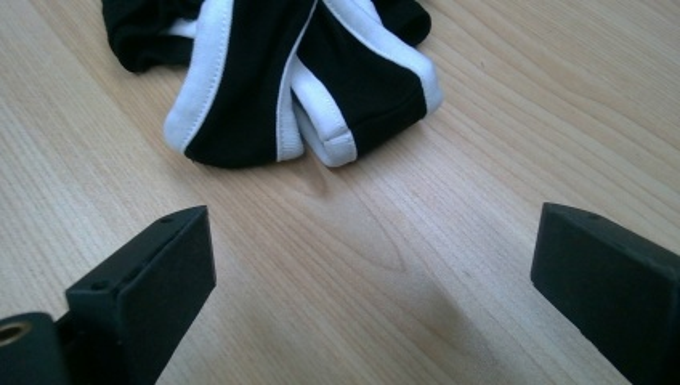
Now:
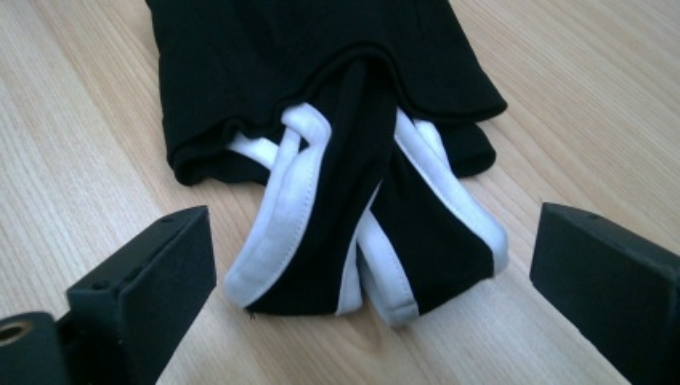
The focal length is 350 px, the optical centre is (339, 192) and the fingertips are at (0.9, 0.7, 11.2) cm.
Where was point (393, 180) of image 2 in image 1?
[326, 39]
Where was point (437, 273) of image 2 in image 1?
[368, 103]
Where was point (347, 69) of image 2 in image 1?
out of view
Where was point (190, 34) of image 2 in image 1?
out of view
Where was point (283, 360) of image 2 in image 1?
[231, 209]
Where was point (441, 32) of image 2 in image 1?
out of view
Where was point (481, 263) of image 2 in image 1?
[411, 91]
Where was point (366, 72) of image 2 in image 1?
out of view
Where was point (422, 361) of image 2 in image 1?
[369, 202]
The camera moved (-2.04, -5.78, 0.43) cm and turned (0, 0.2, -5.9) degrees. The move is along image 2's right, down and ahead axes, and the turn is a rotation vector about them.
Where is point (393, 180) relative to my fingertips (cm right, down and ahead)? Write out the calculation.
Same point in image 1: (326, 39)
Lens distortion: small
Without the rotation = (326, 39) rotated by (0, -0.2, 5.9) degrees = (341, 38)
Shift in y = 38 − 180 = -142 px
Pixels from centre = 38 − 192 = -154 px
Depth = (focal length × move down − pixels from centre × move ahead) ÷ shift = (350 × (-5.78) − (-154) × 0.43) ÷ (-142) = (-2023 − (-66.22)) ÷ (-142) = -1956.78 ÷ (-142) = 13.8 cm
Right of the camera = (x − centre x) × depth ÷ focal length = (393 − 339) × 13.8 ÷ 350 = 2.1 cm
Down from the camera = (y − centre y) × depth ÷ focal length = (180 − 192) × 13.8 ÷ 350 = -0.5 cm
From the fingertips = (right, down, depth) − fingertips = (2.1, -0.5, 13.8) − (0.9, 0.7, 11.2) = (1.2, -1.2, 2.6) cm
Between the fingers? no
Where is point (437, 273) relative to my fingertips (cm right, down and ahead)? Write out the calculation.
Same point in image 1: (368, 103)
Lens distortion: small
Without the rotation = (368, 103) rotated by (0, -0.2, 5.9) degrees = (376, 106)
Shift in y = 106 − 273 = -167 px
Pixels from centre = 106 − 192 = -86 px
Depth = (focal length × move down − pixels from centre × move ahead) ÷ shift = (350 × (-5.78) − (-86) × 0.43) ÷ (-167) = (-2023 − (-36.98)) ÷ (-167) = -1986.02 ÷ (-167) = 11.9 cm
Right of the camera = (x − centre x) × depth ÷ focal length = (437 − 339) × 11.9 ÷ 350 = 3.3 cm
Down from the camera = (y − centre y) × depth ÷ focal length = (273 − 192) × 11.9 ÷ 350 = 2.8 cm
From the fingertips = (right, down, depth) − fingertips = (3.3, 2.8, 11.9) − (0.9, 0.7, 11.2) = (2.4, 2.1, 0.7) cm
Between the fingers? no
